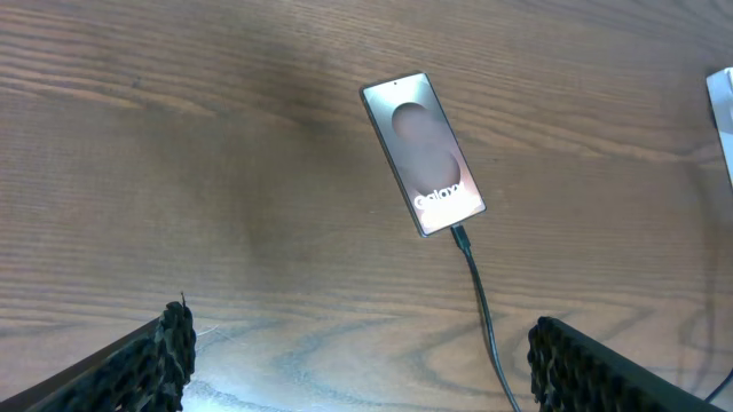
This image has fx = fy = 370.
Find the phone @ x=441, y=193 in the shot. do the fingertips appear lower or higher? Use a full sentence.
In the shot, the fingertips appear lower than the phone @ x=441, y=193.
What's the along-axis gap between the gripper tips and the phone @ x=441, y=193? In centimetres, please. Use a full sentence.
For the fingertips to be even with the phone @ x=441, y=193, the arm must advance 27.1 cm.
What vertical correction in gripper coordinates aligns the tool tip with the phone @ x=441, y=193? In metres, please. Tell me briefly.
You'd move 0.081 m down.
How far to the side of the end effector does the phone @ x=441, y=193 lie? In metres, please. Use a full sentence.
Taken left-right from the claw, the phone @ x=441, y=193 is located 0.072 m to the right.
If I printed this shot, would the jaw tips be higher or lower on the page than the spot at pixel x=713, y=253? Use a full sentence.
In the shot, the jaw tips appear lower than the spot at pixel x=713, y=253.
